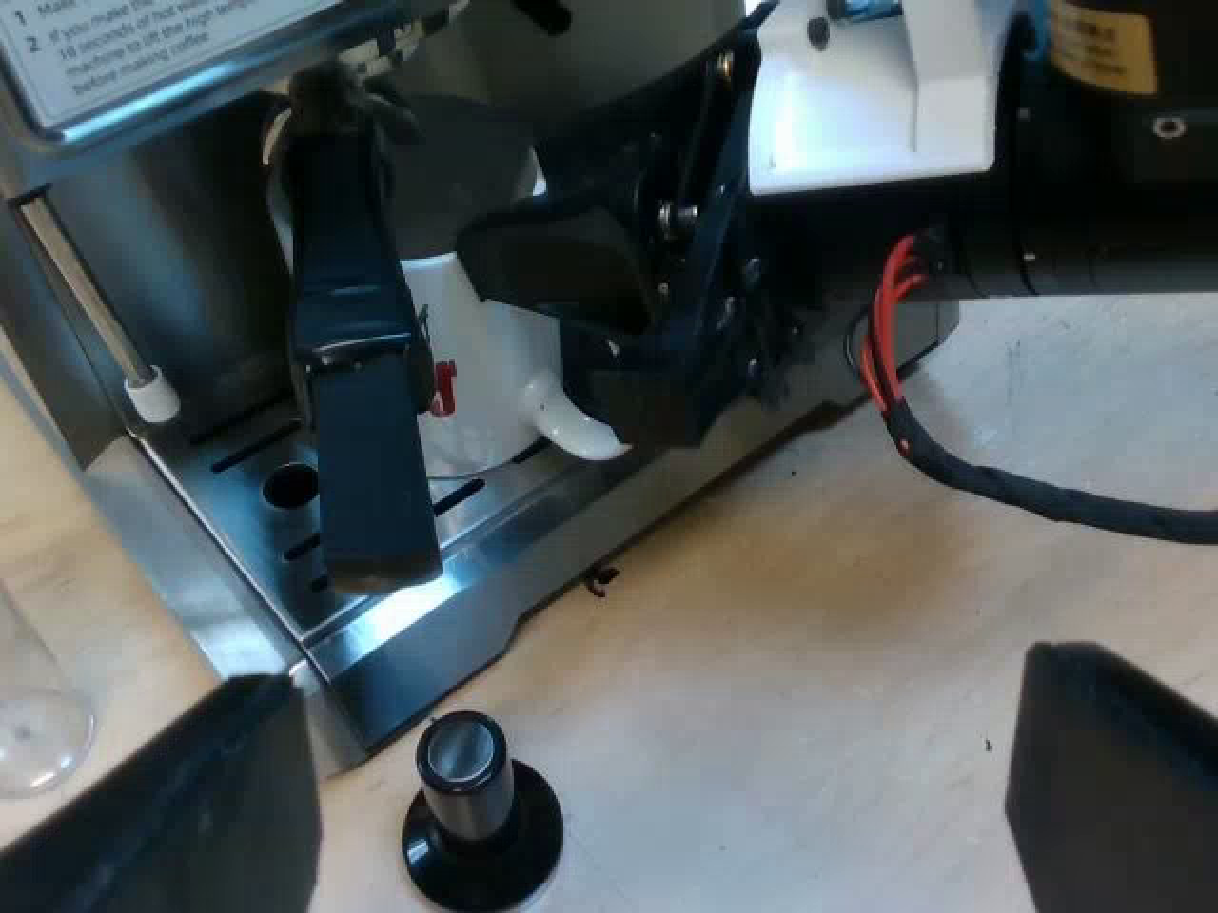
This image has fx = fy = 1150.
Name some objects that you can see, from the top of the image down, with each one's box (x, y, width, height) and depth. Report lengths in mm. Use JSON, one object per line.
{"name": "silver espresso machine", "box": [0, 0, 883, 772], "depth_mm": 359}
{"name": "white mug", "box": [402, 253, 228, 224], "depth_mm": 350}
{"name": "clear glass cup", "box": [0, 584, 95, 213], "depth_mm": 364}
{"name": "black portafilter", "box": [402, 711, 161, 202], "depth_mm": 331}

